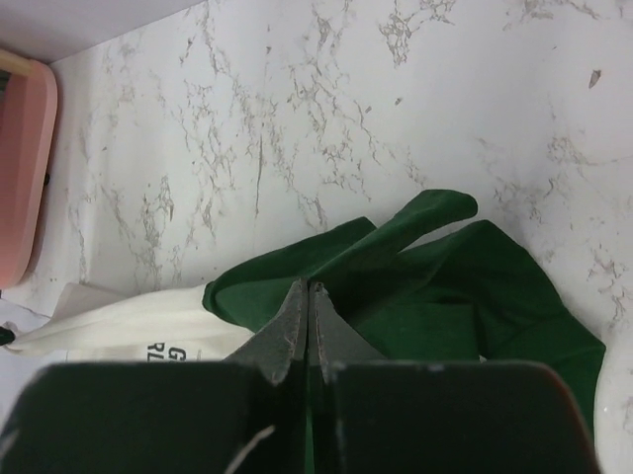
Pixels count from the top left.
Which one's nearer, the point at (x=606, y=147) or the point at (x=21, y=198)? Reply in plain English. Answer: Closer: the point at (x=606, y=147)
The point at (x=78, y=153) is how far from the camera? Reply in plain English. Answer: The point at (x=78, y=153) sits about 60.2 cm away.
Is distance camera to the point at (x=157, y=54) smaller than 20 cm? (yes/no) Answer: no
what depth is the point at (x=228, y=56) at
Reply in plain English. Answer: 45.1 cm or so.
What's the distance between the point at (x=473, y=79) and the point at (x=606, y=147)? Reply in plain English. Answer: About 10.8 cm apart.
The point at (x=473, y=79) — depth? Reply in plain English. Answer: I'd say 30.8 cm.
What distance separates the point at (x=78, y=153) from the point at (x=157, y=54)? Reply in plain English. Answer: Best guess: 21.3 cm.
Estimate the true distance between the point at (x=228, y=56) and the point at (x=21, y=198). Reply in plain English. Answer: roughly 44.7 cm
